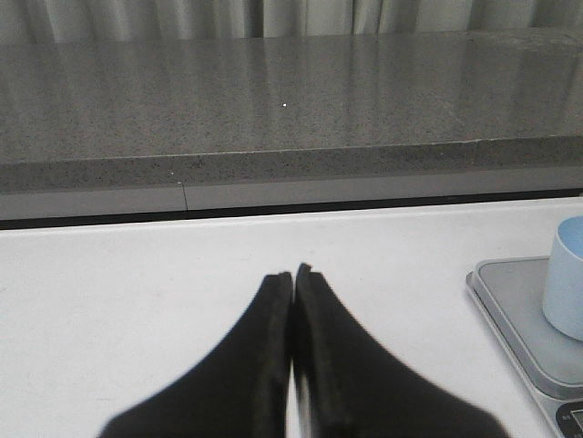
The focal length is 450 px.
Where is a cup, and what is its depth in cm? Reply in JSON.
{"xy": [563, 286], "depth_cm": 35.7}
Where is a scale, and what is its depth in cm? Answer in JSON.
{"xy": [506, 287], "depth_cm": 42.3}
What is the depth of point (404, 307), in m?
0.456
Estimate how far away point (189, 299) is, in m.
0.470
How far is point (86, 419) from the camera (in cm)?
35.9
